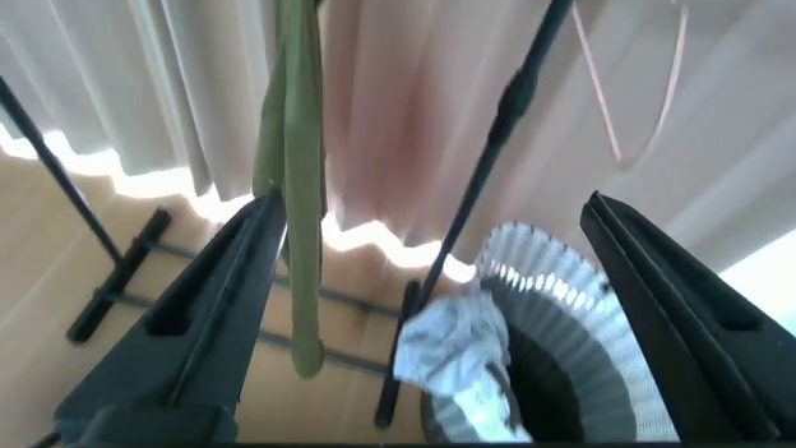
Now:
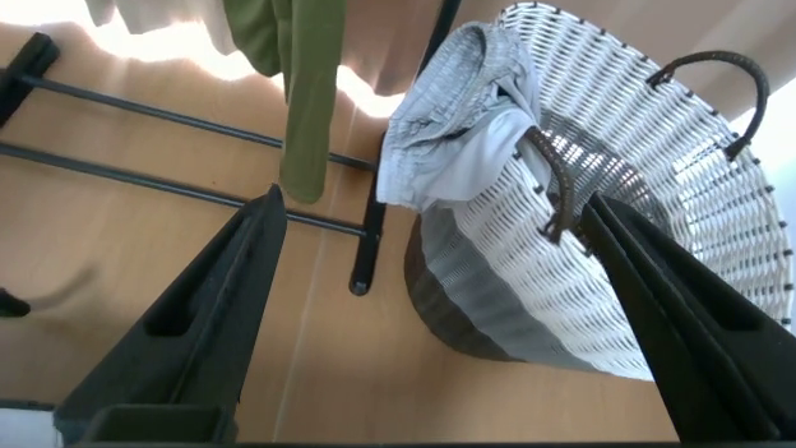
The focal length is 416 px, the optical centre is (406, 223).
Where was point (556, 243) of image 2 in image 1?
[514, 431]
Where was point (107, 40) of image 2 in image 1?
[204, 207]
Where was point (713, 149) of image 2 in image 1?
hidden
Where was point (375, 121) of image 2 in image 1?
[402, 270]
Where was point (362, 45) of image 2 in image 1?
[393, 212]
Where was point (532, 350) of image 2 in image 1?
out of view
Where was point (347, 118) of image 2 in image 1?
[379, 269]
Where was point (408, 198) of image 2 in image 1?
[416, 379]
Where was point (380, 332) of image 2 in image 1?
out of view
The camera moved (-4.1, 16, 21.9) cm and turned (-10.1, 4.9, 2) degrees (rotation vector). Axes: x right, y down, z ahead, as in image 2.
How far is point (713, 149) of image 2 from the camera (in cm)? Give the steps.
Same point in image 1: hidden, so can't triangulate
Depth by eye ≈ 53.5 cm
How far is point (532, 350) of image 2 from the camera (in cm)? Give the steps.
Same point in image 1: out of view, so can't triangulate
Depth by eye ≈ 56.5 cm
